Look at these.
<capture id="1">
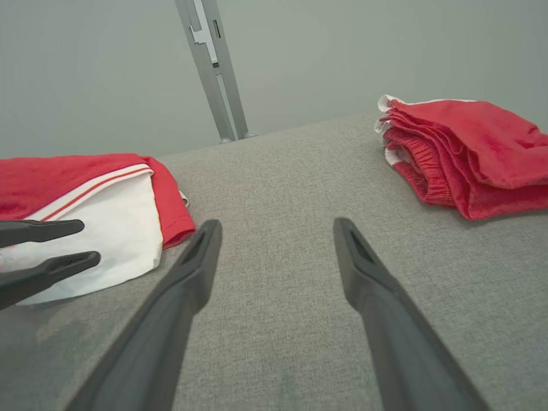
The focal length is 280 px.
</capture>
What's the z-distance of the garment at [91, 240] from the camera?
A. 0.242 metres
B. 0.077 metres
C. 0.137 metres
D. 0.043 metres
A

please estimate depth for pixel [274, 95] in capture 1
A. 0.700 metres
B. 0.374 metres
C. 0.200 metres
A

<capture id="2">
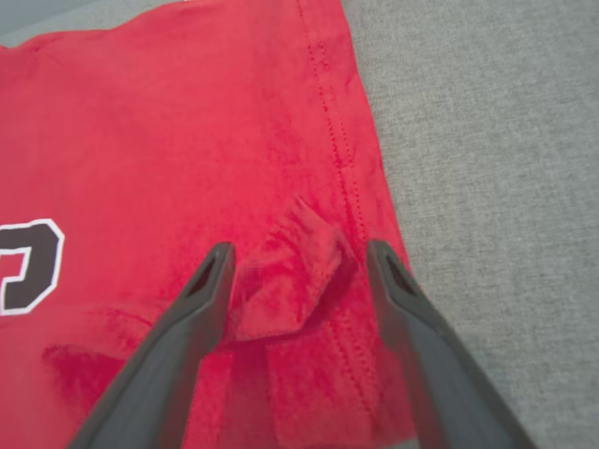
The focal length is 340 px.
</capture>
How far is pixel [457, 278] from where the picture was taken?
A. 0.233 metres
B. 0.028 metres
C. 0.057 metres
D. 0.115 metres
D

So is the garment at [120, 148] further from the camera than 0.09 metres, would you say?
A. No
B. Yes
B

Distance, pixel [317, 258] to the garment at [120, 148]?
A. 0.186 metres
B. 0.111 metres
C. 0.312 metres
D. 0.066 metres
B

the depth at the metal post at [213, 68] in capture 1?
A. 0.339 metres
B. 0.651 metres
B

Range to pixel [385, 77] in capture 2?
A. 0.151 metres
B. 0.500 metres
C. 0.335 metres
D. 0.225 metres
A

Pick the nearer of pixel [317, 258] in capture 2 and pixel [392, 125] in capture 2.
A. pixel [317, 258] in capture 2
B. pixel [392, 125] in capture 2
A

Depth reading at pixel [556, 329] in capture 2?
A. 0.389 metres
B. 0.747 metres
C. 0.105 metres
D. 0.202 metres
C

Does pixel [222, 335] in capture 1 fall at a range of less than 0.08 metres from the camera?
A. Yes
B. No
B

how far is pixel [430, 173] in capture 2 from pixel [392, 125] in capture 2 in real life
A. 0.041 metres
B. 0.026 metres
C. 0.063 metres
B

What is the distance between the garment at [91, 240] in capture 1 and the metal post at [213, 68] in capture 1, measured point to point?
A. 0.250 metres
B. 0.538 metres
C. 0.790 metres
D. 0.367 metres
B

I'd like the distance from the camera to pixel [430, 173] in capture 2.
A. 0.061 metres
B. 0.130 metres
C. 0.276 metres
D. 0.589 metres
B

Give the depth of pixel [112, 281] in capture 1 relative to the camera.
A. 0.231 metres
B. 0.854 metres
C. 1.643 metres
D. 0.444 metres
A

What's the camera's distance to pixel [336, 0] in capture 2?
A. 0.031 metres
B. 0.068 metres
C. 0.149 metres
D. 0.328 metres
C

